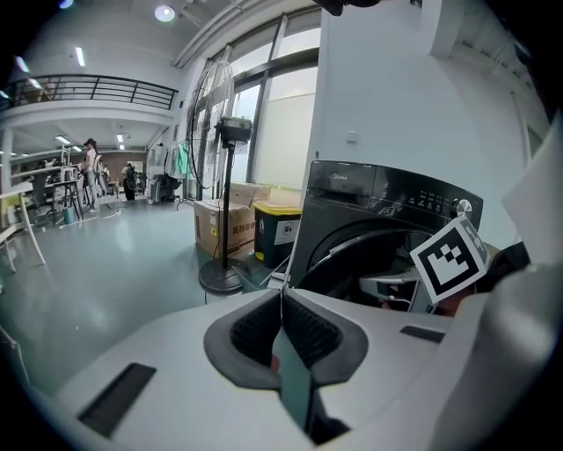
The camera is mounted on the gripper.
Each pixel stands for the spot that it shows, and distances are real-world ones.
Euclidean the point at column 294, row 107–the point at column 264, row 214: 1546 millimeters.
the point at column 346, row 166 depth value: 367 millimeters.
range delta the point at column 294, row 107 minus the point at column 325, row 192: 1012 millimeters.
the point at column 264, row 214 observed depth: 1148 millimeters.
camera range to the point at column 172, row 163: 2284 millimeters.
the point at column 192, row 267 observed depth: 1026 millimeters.
the point at column 321, row 114 distance from lens: 1017 millimeters.
the point at column 192, row 267 / the point at column 172, row 163 distance: 2652 millimeters.
